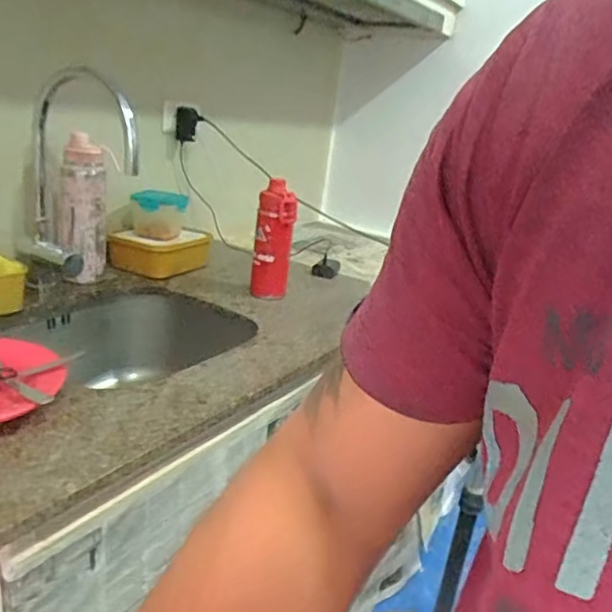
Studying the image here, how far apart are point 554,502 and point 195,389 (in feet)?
1.969

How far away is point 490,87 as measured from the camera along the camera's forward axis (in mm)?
230

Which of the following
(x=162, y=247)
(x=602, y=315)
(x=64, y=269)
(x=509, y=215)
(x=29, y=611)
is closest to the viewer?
(x=602, y=315)

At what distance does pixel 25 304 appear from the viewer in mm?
936

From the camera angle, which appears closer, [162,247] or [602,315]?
[602,315]

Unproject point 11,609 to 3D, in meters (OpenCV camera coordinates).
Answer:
(-0.275, 0.283, 0.530)

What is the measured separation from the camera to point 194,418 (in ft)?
2.241

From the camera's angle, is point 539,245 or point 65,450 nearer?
point 539,245

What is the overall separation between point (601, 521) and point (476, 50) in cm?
175.4

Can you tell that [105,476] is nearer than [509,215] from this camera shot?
No

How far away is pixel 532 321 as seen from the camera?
207mm

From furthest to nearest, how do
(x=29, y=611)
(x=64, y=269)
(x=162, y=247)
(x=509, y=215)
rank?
(x=162, y=247), (x=64, y=269), (x=29, y=611), (x=509, y=215)

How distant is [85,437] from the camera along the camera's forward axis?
0.614 meters

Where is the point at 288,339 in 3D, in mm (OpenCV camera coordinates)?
(-30, 55, 948)

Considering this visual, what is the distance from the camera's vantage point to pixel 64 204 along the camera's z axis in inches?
39.49

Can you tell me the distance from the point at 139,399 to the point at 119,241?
526mm

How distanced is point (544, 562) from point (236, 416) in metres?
0.591

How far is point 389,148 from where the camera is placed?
1.791 metres

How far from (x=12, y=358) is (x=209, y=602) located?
0.535 metres

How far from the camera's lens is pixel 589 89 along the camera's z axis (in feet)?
0.622

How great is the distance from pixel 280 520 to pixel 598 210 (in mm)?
218

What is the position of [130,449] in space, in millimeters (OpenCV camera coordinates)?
(-187, 152, 608)

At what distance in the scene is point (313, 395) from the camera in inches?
12.56
